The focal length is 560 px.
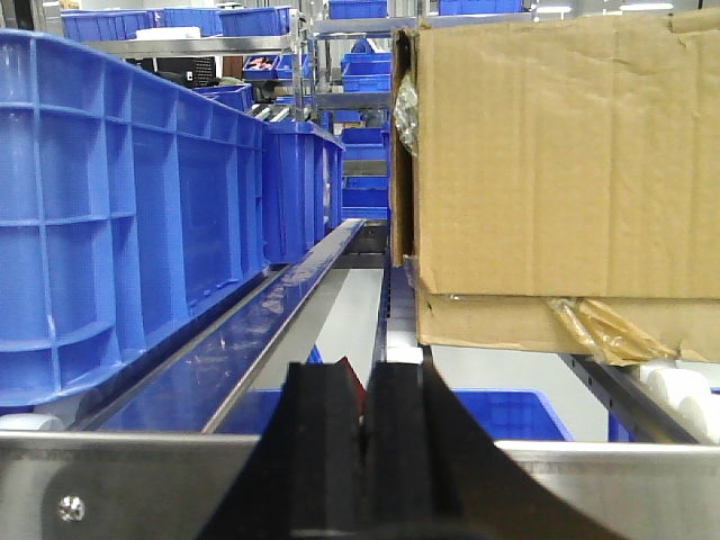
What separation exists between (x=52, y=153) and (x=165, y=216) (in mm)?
115

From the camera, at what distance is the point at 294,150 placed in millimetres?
653

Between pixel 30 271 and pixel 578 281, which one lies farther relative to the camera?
pixel 578 281

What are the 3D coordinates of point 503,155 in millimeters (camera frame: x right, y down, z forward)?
(82, -56, 321)

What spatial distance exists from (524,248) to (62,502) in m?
0.254

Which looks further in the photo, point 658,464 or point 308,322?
point 308,322

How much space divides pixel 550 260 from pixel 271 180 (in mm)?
397

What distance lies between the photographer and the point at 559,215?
319 mm

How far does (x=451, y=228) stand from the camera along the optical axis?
13.03 inches

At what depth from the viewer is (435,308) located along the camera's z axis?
1.147 feet

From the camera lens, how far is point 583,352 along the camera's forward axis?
0.332 meters

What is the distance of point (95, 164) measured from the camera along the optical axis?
0.885 feet

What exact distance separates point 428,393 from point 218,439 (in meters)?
0.099

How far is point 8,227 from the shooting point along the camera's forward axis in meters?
0.241

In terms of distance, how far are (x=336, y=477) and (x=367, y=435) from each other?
0.012 meters

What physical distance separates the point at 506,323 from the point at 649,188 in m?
0.110

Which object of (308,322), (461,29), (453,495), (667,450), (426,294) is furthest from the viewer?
(308,322)

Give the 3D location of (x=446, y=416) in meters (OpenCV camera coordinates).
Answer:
(0.014, 0.027, 0.092)

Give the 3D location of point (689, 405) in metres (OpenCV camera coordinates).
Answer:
(0.166, 0.077, 0.283)

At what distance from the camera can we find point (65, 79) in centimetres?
24.5

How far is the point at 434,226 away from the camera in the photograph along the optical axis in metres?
0.333

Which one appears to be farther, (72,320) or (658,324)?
(658,324)

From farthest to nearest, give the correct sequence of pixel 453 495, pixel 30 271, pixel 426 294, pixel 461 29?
pixel 426 294 > pixel 461 29 > pixel 30 271 > pixel 453 495
